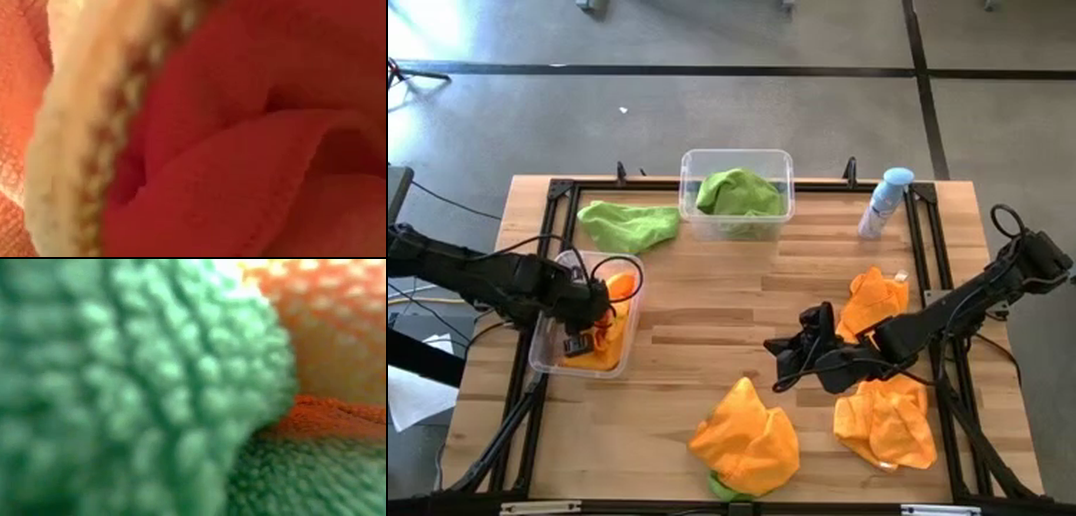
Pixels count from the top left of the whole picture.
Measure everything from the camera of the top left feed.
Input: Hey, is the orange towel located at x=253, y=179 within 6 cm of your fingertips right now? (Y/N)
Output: Y.
